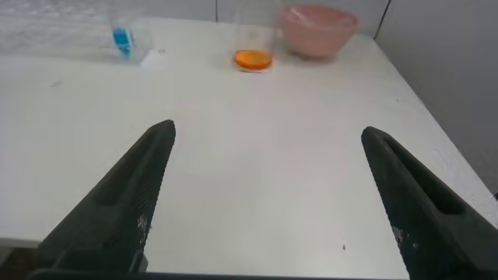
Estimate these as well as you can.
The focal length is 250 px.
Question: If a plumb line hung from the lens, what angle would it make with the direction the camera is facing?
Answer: 47 deg

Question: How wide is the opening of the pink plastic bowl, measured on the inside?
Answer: 0.140 m

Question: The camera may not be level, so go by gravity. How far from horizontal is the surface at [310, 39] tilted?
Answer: 73 deg

